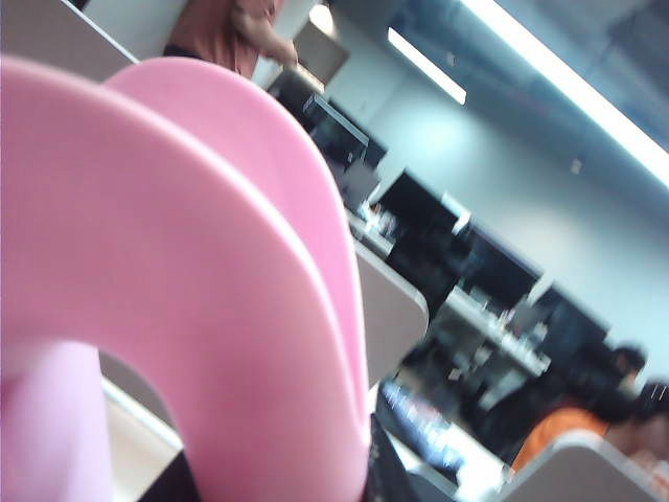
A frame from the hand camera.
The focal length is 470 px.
closest to lens, the spot at 631,201 or the spot at 180,21: the spot at 180,21
Euclidean distance the spot at 428,78 to the spot at 632,18: 2.21 m
lens-to-spot at 632,18 distance: 3.41 m
straight-line distance the spot at 227,479 to the spot at 601,195: 5.31 m
the spot at 583,246 camera distance: 4.65 m
camera proximity the spot at 227,479 vs the spot at 428,78: the spot at 227,479
